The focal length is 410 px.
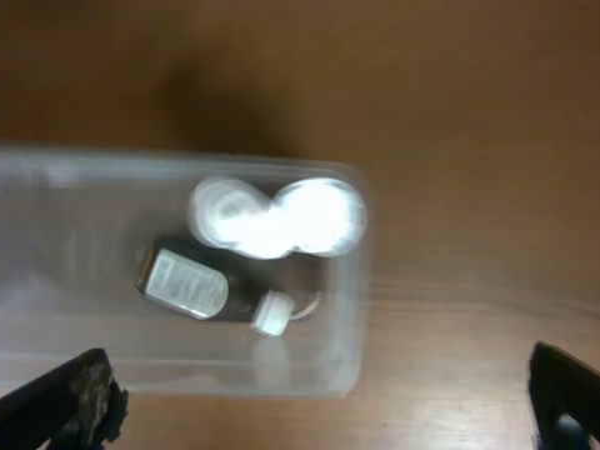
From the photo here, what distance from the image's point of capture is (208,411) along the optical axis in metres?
0.331

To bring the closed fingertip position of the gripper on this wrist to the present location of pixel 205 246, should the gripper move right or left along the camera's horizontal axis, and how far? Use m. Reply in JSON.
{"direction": "left", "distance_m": 0.075}

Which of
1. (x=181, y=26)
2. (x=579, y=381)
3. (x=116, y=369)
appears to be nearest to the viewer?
(x=579, y=381)

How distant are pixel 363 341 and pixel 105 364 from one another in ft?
0.851

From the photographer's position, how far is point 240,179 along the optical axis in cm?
31.7

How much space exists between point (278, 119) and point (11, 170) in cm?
21.1

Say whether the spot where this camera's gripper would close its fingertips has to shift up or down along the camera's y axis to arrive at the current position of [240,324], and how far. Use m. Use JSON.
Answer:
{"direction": "down", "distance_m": 0.045}

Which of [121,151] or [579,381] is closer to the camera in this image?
[579,381]

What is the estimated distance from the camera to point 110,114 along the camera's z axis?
12.29 inches

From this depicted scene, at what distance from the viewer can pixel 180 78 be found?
310 mm

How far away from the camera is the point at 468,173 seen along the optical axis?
316 mm

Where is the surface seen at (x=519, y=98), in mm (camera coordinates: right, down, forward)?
(171, -99, 312)

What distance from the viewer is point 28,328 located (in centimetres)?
32.5

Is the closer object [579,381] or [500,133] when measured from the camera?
[579,381]

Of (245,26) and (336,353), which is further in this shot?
(336,353)

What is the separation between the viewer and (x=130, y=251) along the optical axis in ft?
1.051

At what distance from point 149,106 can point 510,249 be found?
30.5 cm

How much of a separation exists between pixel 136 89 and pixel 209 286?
16.2cm

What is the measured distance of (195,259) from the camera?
12.32 inches

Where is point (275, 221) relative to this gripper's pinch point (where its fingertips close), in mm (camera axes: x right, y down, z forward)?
(-13, -36, 112)

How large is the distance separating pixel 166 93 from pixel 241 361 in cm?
21.9

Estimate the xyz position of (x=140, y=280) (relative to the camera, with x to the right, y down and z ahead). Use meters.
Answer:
(-0.112, 0.039, 0.288)

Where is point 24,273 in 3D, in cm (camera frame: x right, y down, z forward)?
(-21.8, 3.8, 32.2)

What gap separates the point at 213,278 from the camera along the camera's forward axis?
0.283m

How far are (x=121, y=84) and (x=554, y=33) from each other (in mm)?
336

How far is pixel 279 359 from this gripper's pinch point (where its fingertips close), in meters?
0.245

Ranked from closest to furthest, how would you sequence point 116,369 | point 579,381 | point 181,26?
1. point 579,381
2. point 181,26
3. point 116,369
